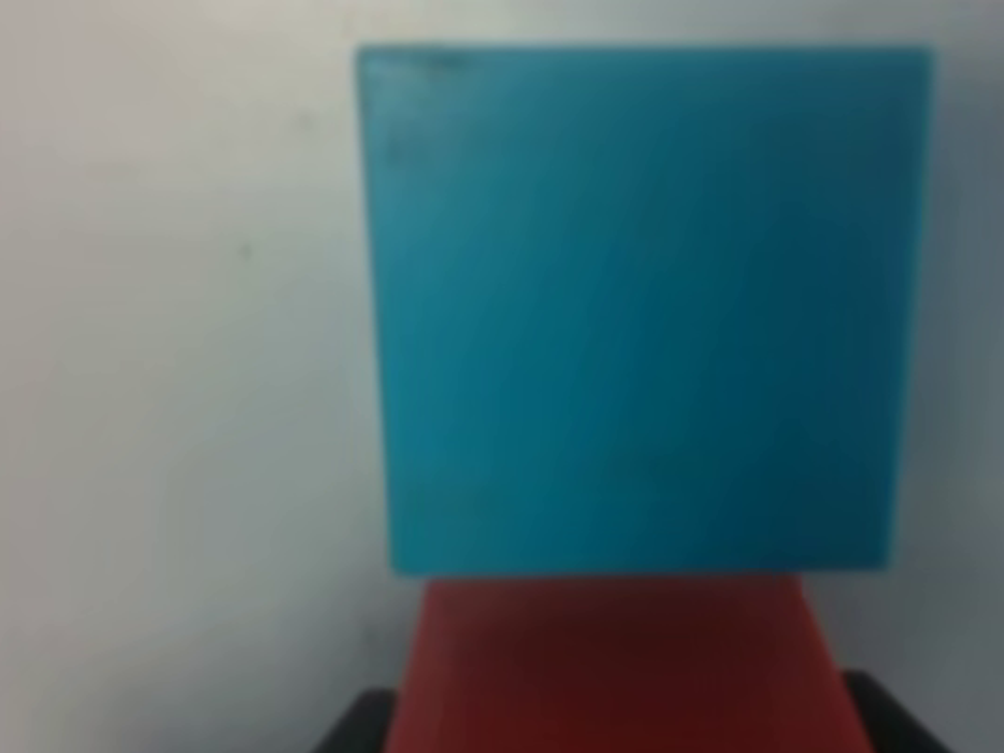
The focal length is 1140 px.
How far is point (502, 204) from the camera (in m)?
0.084
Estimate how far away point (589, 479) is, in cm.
9.0
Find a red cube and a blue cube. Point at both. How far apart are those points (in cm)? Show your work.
Red cube: at (629, 720), depth ≈ 10.0 cm
Blue cube: at (642, 309), depth ≈ 8.6 cm
Difference across the image ≈ 3.4 cm
Depth difference = 10.0 - 8.6 = 1.4 cm
Straight-line distance = sqrt(difference across the image^2 + depth difference^2) = sqrt(3.4^2 + 1.4^2) = 3.7 cm
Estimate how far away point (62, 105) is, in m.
0.116
